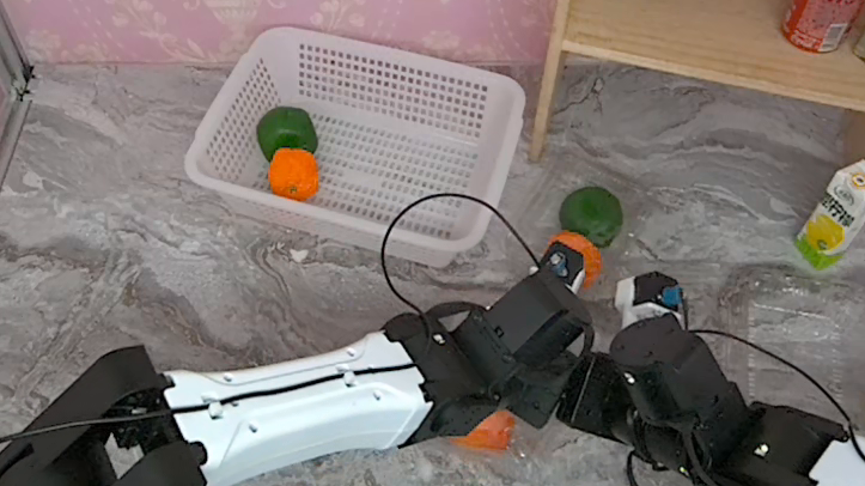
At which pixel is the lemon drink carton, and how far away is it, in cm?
(830, 224), 97.4 cm
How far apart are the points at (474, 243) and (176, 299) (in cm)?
34.7
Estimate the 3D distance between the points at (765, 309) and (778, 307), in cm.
1.4
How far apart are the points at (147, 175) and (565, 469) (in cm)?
60.7
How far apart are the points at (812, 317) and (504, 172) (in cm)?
37.8
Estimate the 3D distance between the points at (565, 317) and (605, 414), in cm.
14.4
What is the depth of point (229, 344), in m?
0.974
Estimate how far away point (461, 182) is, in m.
1.097
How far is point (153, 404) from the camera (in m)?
0.485
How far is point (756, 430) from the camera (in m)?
0.631
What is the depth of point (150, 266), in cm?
103.6
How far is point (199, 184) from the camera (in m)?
0.981
